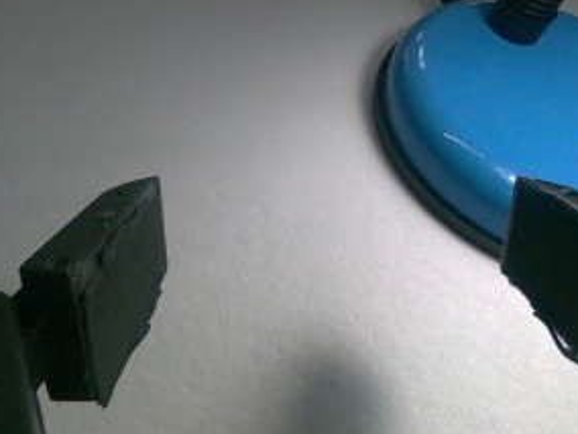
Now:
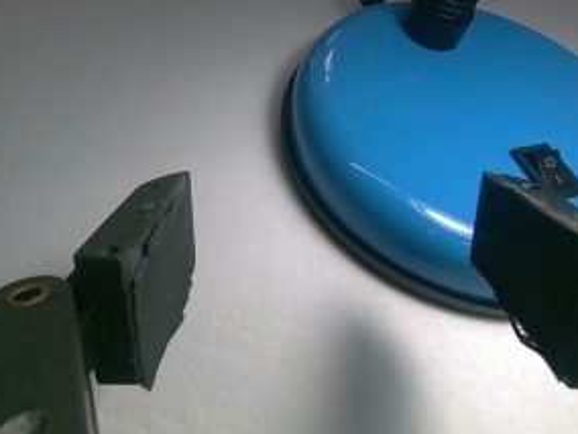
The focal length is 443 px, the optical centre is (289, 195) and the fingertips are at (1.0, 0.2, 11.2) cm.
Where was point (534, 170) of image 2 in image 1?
out of view
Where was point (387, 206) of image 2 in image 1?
[475, 172]
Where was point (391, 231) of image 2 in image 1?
[480, 195]
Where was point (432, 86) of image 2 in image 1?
[517, 75]
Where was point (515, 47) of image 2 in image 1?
out of view
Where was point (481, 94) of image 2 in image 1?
[562, 85]
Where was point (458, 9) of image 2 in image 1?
[545, 6]
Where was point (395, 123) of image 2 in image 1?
[485, 105]
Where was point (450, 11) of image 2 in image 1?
[536, 7]
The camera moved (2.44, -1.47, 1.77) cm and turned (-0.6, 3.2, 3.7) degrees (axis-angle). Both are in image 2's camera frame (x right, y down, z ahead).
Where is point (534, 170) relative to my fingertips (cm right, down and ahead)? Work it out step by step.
Same point in image 1: out of view, so can't triangulate
Estimated depth ~ 13.6 cm
Right of the camera = (x - centre x) * depth / focal length = (534 - 289) * 13.6 / 443 = 7.5 cm
Down from the camera = (y - centre y) * depth / focal length = (170 - 195) * 13.6 / 443 = -0.8 cm
From the fingertips = (right, down, depth) - fingertips = (7.5, -0.8, 13.6) - (1.0, 0.2, 11.2) = (6.5, -1.0, 2.4) cm
Between the fingers? no
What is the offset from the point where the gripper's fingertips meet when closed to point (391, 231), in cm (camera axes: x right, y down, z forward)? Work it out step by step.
Same point in image 1: (480, 195)
Lens distortion: small
Without the rotation = (480, 195) rotated by (0.6, -3.2, -3.7) degrees = (451, 179)
Shift in x = 451 - 391 = 60 px
Pixels from centre = 451 - 289 = 162 px
Depth = (focal length * move right - pixels from centre * move ahead) / shift = (443 * 2.44 - 162 * 1.77) / 60 = (1080.92 - 286.74) / 60 = 794.18 / 60 = 13.2 cm
Right of the camera = (x - centre x) * depth / focal length = (391 - 289) * 13.2 / 443 = 3.0 cm
Down from the camera = (y - centre y) * depth / focal length = (231 - 195) * 13.2 / 443 = 1.1 cm
From the fingertips = (right, down, depth) - fingertips = (3.0, 1.1, 13.2) - (1.0, 0.2, 11.2) = (2.0, 0.9, 2.0) cm
Between the fingers? no
